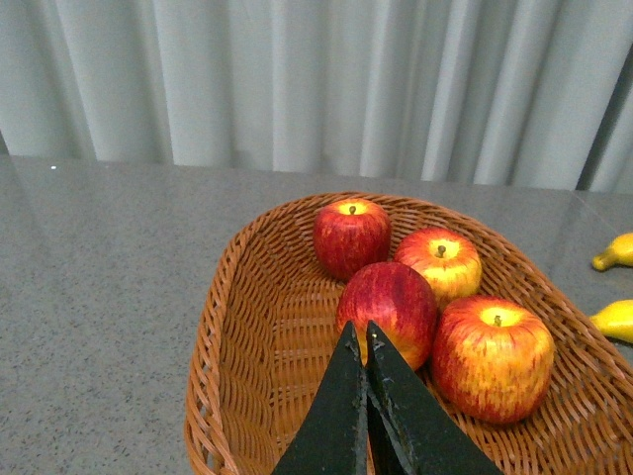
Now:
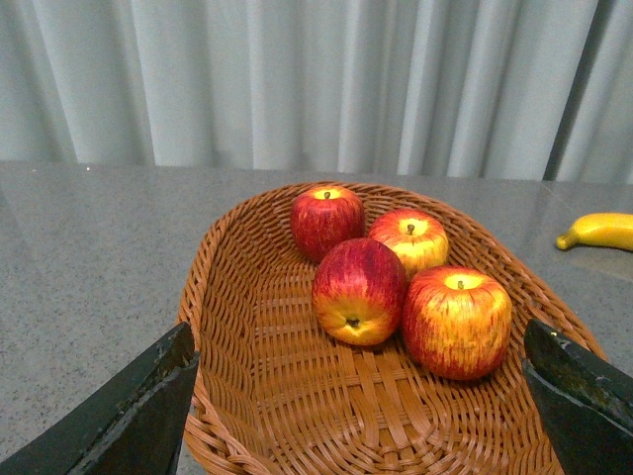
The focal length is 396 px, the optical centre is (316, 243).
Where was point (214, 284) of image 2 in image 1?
[233, 306]
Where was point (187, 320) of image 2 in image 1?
[205, 350]
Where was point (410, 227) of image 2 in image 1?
[441, 248]
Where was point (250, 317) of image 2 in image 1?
[270, 338]
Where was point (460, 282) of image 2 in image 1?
[497, 317]
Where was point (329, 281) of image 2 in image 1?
[356, 310]
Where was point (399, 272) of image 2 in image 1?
[429, 300]
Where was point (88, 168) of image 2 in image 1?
[107, 167]
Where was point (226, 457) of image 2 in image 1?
out of view
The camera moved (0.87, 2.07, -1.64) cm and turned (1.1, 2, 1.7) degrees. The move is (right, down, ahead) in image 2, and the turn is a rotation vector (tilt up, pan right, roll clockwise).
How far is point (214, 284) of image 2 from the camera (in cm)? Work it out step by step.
Same point in image 1: (233, 306)
Lens distortion: small
Corrected for the turn = (233, 306) rotated by (-1.1, -2, -1.7) degrees = (220, 317)
Parallax in y = 317 - 284 = 33 px
Pixels from centre = 317 - 243 = 74 px
Depth = (focal length × move down - pixels from centre × move ahead) / parallax = (396 × 2.07 - 74 × (-1.64)) / 33 = (819.72 - (-121.36)) / 33 = 941.08 / 33 = 28.5 cm
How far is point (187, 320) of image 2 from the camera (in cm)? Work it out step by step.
Same point in image 1: (205, 350)
Lens distortion: small
Corrected for the turn = (205, 350) rotated by (-1.1, -2, -1.7) degrees = (193, 363)
Parallax in y = 363 - 320 = 43 px
Pixels from centre = 363 - 243 = 120 px
Depth = (focal length × move down - pixels from centre × move ahead) / parallax = (396 × 2.07 - 120 × (-1.64)) / 43 = (819.72 - (-196.8)) / 43 = 1016.52 / 43 = 23.6 cm
